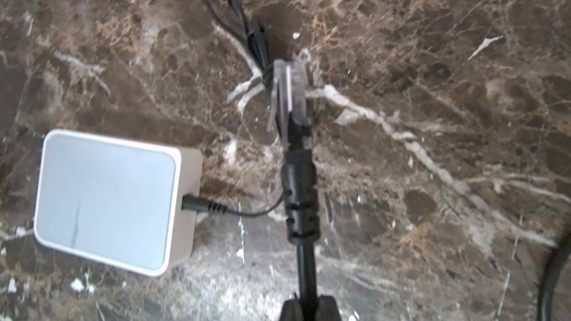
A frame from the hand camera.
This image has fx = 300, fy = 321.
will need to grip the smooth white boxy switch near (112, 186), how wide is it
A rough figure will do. 7 cm
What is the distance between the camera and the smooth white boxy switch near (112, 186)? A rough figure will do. 18 cm
